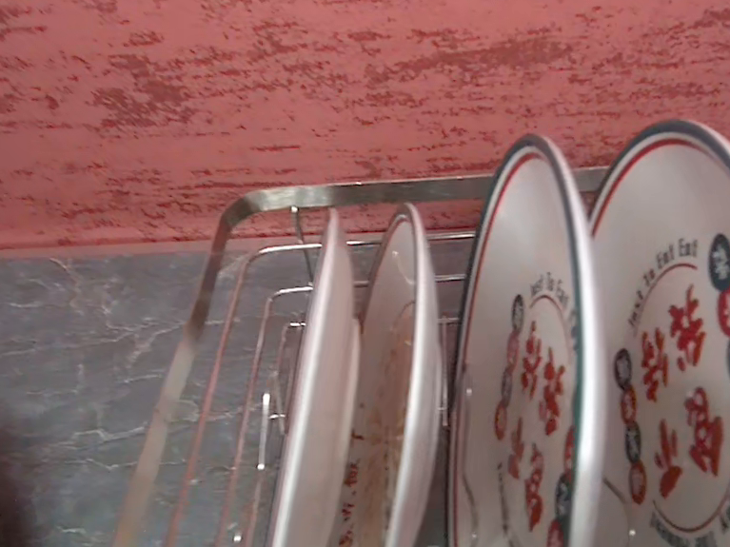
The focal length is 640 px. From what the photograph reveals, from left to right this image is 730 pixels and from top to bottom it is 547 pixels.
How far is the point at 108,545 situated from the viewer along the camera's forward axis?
358 mm

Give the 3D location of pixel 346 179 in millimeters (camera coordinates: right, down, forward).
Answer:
(-11, -64, 480)

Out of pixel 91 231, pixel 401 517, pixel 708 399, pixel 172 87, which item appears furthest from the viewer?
pixel 91 231

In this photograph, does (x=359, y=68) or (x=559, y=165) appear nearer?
(x=559, y=165)

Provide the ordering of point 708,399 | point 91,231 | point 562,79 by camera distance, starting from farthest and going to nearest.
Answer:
point 91,231 → point 562,79 → point 708,399

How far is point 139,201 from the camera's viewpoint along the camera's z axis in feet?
1.71

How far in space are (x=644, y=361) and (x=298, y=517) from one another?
167 mm

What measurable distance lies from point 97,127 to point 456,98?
25.3cm

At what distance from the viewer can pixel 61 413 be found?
42.6 centimetres

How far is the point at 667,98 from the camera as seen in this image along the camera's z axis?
40.6cm

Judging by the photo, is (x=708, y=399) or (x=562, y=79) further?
(x=562, y=79)

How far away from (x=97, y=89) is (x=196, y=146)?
0.07m

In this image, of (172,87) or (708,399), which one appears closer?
(708,399)

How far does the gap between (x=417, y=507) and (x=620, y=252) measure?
16.5 centimetres

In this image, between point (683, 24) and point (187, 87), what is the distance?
313mm

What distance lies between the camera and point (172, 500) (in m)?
0.37

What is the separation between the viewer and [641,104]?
16.17 inches

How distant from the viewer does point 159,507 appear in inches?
14.57

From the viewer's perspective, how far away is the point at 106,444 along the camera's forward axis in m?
0.41

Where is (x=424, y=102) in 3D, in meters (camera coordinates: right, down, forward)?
(0.041, -0.105, 0.426)

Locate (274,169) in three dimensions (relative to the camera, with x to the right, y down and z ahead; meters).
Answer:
(-0.064, -0.070, 0.482)

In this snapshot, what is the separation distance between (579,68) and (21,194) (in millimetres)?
427

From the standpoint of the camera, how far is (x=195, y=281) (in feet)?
1.60
